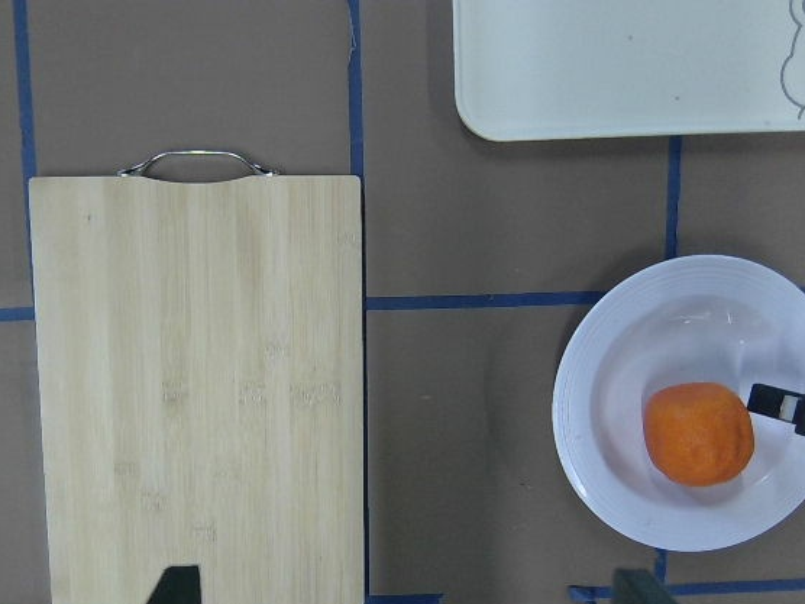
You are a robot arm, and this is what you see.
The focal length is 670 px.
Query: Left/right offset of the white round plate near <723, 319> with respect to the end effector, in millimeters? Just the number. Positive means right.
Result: 269
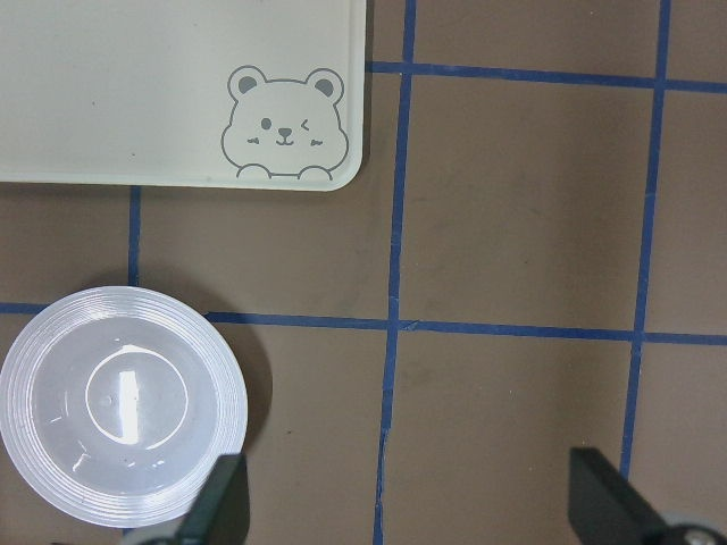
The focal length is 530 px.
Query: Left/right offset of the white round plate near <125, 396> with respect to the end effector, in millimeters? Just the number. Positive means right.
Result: -241
